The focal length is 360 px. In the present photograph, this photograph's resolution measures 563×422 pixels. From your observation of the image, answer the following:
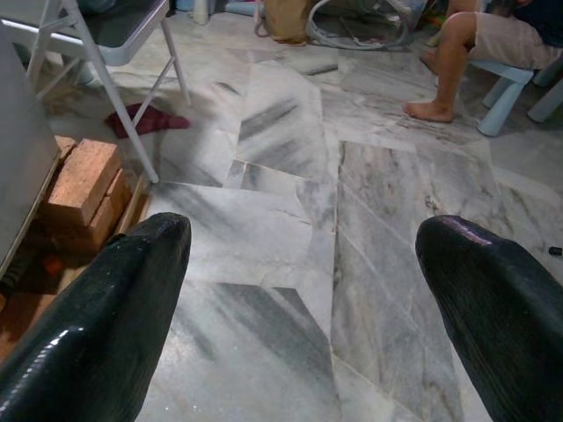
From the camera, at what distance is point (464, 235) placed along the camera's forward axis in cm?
8.2

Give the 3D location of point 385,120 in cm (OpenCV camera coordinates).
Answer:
(42.9, -35.7, 146.6)

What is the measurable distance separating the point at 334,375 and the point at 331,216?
1.481 feet

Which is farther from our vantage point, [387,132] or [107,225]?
[387,132]

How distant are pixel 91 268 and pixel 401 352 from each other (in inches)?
35.89

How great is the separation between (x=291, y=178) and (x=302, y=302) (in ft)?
1.40

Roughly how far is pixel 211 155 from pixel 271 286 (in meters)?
0.50

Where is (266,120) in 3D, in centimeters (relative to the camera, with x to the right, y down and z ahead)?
(-5.3, -32.0, 132.9)

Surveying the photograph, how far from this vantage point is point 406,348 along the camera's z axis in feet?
2.82

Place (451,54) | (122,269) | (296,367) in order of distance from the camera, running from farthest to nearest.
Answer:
1. (451,54)
2. (296,367)
3. (122,269)

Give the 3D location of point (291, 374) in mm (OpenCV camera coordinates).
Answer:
(23, 367, 782)

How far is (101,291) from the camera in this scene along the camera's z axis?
0.06 m

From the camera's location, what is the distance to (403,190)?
1.21 meters

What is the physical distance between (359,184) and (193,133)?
0.59 m

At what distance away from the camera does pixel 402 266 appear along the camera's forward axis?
1008 mm

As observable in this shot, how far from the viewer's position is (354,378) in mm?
798

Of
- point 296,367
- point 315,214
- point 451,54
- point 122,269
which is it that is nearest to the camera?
point 122,269

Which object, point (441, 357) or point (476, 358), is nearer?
point (476, 358)

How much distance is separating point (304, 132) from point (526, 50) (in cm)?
85.4

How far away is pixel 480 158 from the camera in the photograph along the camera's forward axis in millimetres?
1407

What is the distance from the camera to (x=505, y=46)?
128.5 centimetres

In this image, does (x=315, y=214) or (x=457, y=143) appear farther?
(x=457, y=143)

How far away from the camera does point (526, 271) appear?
65 mm
